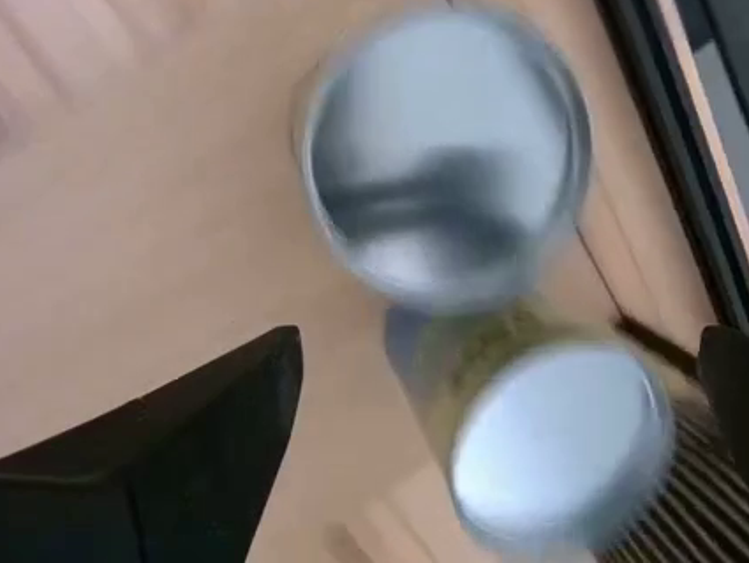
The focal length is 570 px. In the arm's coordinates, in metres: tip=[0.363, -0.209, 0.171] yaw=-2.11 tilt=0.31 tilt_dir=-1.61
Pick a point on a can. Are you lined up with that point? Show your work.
Can: at (443, 131)
Spot straight below the gripper: (445, 280)
Error right in the picture ≈ 0.000 m
Error up in the picture ≈ 0.039 m
Picture right, in the arm's axes = (cos(yaw), sin(yaw)) = (cos(-2.11), sin(-2.11)) = (-0.513, -0.858)
Picture up, in the arm's axes = (-sin(yaw), cos(yaw)) = (0.858, -0.513)
Move = error right × picture right + error up × picture up = 0.000 × (-0.513, -0.858) + 0.039 × (0.858, -0.513) = (0.033, -0.020) m
Target = tip + move = (0.363, -0.209) + (0.033, -0.020) = (0.396, -0.229) m
Length of the move = √(0.033² + (-0.020)²) = 0.039 m
Lined up (within 0.02 m)? 0.039 ≥ 0.02, so no
